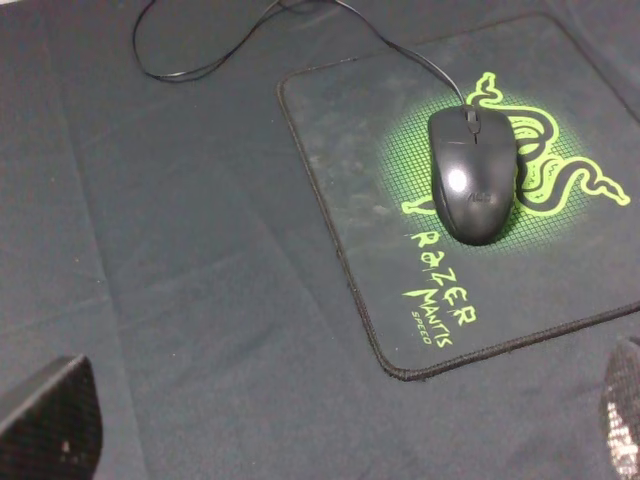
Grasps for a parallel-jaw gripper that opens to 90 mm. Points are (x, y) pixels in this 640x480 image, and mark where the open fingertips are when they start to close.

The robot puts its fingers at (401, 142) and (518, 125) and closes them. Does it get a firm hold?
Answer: Yes

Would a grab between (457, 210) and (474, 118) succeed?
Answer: No

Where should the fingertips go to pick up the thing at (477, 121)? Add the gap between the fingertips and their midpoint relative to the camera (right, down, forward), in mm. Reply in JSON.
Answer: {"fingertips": [[413, 181], [528, 176]], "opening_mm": 79, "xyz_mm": [101, -45, 422]}

